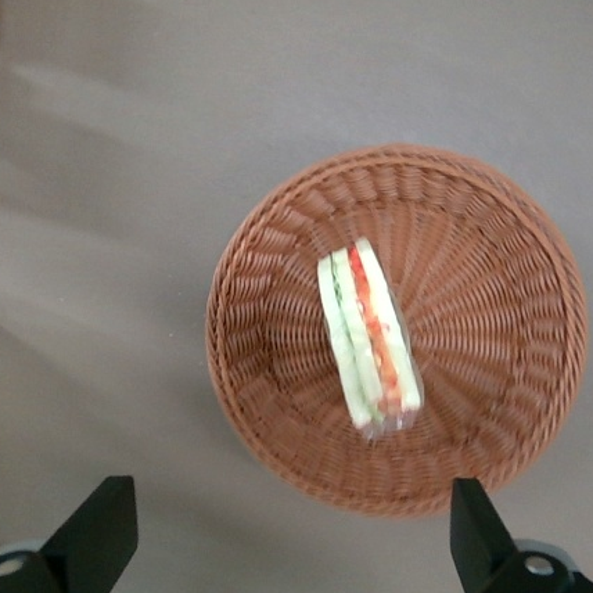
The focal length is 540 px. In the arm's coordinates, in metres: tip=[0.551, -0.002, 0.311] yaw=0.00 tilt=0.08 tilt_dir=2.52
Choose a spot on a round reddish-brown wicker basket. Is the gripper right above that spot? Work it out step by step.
Round reddish-brown wicker basket: pixel (499, 431)
Going straight down, the gripper lands at: (338, 350)
Offset right in the image ≈ 0.129 m
Offset up in the image ≈ -0.080 m
Image right, in the arm's axes = (cos(yaw), sin(yaw)) = (cos(0.00), sin(0.00)) = (1.000, 0.000)
Image up, in the arm's axes = (-sin(yaw), cos(yaw)) = (0.000, 1.000)
Move = offset right · image right + offset up · image up = 0.129 · (1.000, 0.000) + (-0.080) · (0.000, 1.000) = (0.129, -0.080) m
Target = tip + move = (0.551, -0.002) + (0.129, -0.080) = (0.680, -0.082) m
Length of the move = √(0.129² + (-0.080)²) = 0.152 m
Lined up (within 0.02 m)? 0.152 ≥ 0.02, so no
